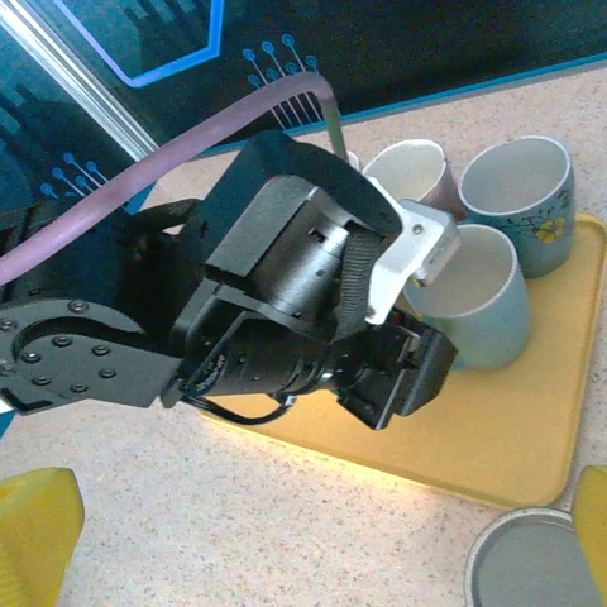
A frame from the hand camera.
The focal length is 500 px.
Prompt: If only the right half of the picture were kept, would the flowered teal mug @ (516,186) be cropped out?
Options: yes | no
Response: no

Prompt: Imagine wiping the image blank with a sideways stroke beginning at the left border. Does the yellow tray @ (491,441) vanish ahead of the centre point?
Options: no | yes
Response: no

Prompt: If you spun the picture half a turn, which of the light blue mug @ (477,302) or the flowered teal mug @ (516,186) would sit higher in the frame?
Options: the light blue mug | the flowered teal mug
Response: the light blue mug

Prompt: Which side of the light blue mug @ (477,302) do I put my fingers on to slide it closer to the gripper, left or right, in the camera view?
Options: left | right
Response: right

